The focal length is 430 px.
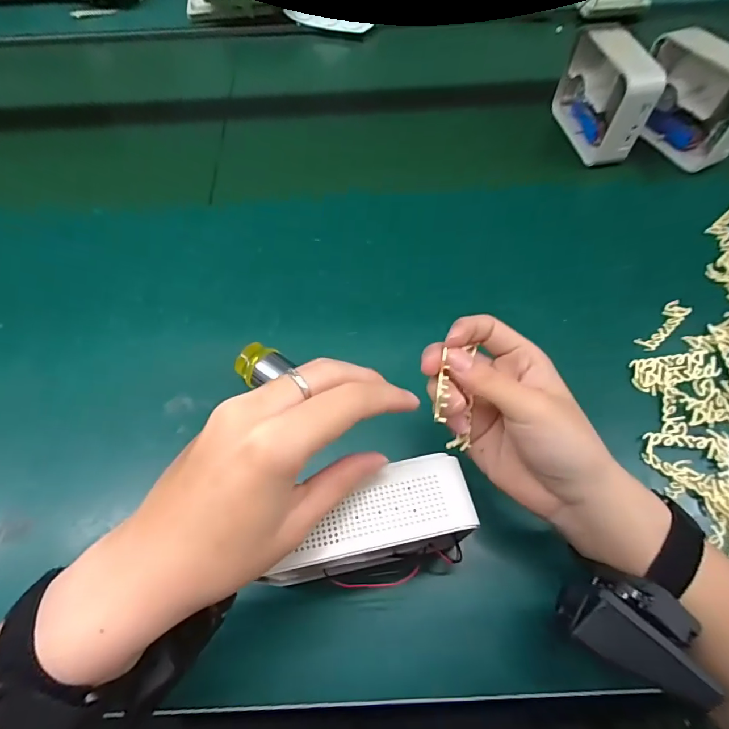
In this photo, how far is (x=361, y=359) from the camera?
380 mm

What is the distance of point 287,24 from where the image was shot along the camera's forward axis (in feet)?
2.24

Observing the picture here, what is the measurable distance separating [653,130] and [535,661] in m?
0.58

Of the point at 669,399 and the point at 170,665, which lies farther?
the point at 669,399

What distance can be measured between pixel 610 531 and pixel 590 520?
1.0 cm

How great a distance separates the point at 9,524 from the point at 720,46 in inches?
30.23

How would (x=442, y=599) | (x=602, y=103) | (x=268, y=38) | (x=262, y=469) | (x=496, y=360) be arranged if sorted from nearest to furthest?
(x=262, y=469), (x=496, y=360), (x=442, y=599), (x=602, y=103), (x=268, y=38)

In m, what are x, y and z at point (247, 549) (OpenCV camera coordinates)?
(-0.045, 0.071, 0.167)

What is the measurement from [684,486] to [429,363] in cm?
23.6

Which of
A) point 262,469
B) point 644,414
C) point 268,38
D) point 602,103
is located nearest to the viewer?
point 262,469

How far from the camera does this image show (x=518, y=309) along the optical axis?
1.318ft

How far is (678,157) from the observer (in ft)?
1.64

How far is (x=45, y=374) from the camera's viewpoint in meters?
0.38

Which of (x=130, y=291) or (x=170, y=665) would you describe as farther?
(x=130, y=291)

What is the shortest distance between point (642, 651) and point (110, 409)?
0.39 metres

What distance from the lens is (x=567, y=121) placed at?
0.54 meters

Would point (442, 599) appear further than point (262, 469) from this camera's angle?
Yes

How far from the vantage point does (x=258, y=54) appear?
0.71 meters

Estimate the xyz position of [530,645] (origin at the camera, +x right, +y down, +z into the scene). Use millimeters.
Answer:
(104, 177, 273)

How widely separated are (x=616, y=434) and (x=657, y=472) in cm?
3.8

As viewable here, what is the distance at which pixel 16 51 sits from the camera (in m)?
0.69

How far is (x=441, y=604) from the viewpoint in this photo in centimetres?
30.6

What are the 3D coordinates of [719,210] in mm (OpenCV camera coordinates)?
(366, -158, 446)
